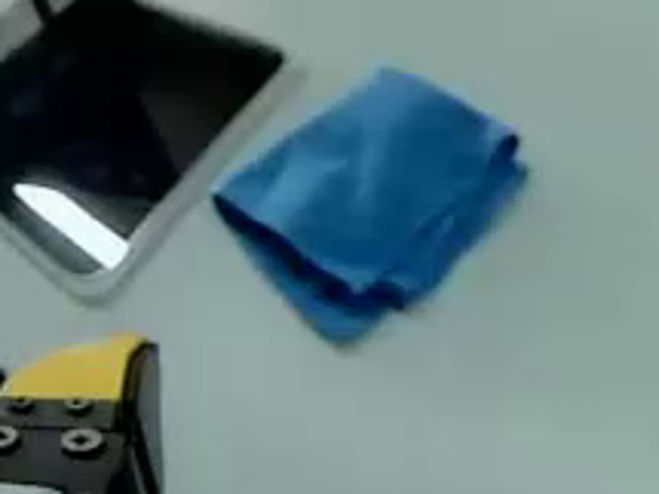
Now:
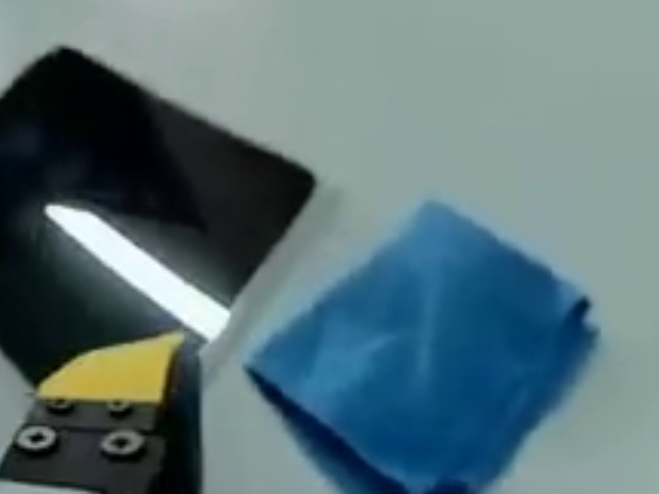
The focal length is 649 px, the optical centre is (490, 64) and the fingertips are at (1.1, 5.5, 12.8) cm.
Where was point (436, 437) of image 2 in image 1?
[376, 239]
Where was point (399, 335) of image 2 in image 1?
[350, 161]
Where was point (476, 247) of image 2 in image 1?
[421, 96]
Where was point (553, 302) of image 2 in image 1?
[484, 135]
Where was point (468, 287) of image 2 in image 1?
[411, 126]
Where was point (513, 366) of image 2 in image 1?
[448, 187]
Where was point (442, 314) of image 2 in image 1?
[387, 145]
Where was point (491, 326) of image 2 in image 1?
[430, 156]
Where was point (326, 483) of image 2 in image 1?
[275, 292]
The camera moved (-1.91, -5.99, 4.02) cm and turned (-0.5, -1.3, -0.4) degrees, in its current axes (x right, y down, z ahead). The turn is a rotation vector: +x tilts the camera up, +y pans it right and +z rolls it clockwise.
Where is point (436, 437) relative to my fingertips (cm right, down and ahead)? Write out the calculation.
Same point in image 1: (376, 239)
Lens distortion: too large to triangulate
Depth by eye ≈ 18.9 cm
Right of the camera ≈ -1.8 cm
Down from the camera ≈ 12.3 cm
Offset = (right, down, depth) - fingertips = (-1.8, 12.3, 18.9) - (1.1, 5.5, 12.8) = (-2.9, 6.8, 6.1) cm
Would the fingertips close on that exact spot? no
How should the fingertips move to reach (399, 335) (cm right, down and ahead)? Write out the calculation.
Same point in image 1: (350, 161)
Lens distortion: too large to triangulate
Depth by eye ≈ 21.5 cm
Right of the camera ≈ -3.2 cm
Down from the camera ≈ 9.7 cm
Offset = (right, down, depth) - fingertips = (-3.2, 9.7, 21.5) - (1.1, 5.5, 12.8) = (-4.3, 4.2, 8.7) cm
Would the fingertips close on that exact spot? no
